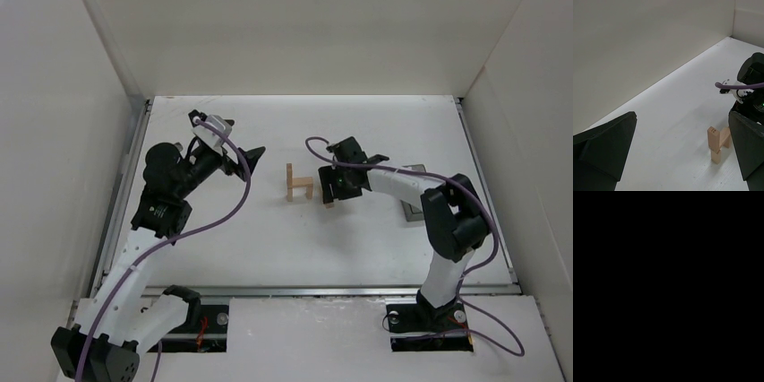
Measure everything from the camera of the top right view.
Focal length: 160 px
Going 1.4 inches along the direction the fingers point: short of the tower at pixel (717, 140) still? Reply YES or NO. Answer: YES
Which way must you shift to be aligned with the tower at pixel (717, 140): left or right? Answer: right
